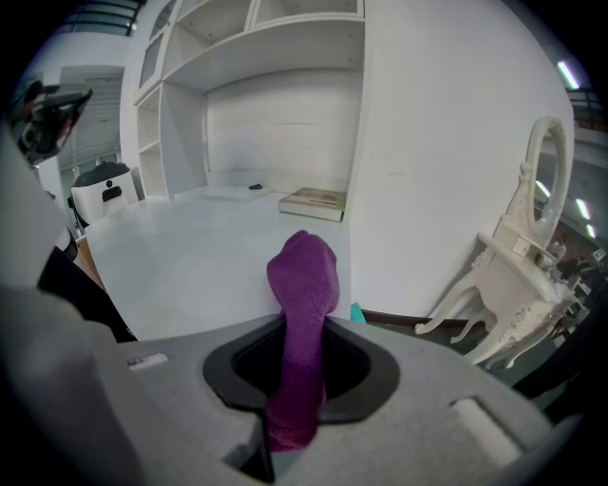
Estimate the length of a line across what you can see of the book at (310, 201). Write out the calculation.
Actual size ≈ 15.2 cm
Edges: (284, 198), (344, 207)
Apparent size = √((344 − 284)² + (207 − 198)²) = 61 px
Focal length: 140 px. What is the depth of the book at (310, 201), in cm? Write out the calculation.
Depth = focal length × actual size ÷ apparent size = 140 × 15.2 ÷ 61 = 34.9 cm
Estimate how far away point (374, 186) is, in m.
0.497
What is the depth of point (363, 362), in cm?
5.3
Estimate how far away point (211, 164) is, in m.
0.591
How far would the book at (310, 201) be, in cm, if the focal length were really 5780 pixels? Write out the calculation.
Depth = focal length × actual size ÷ apparent size = 5780 × 15.2 ÷ 61 = 1440.3 cm
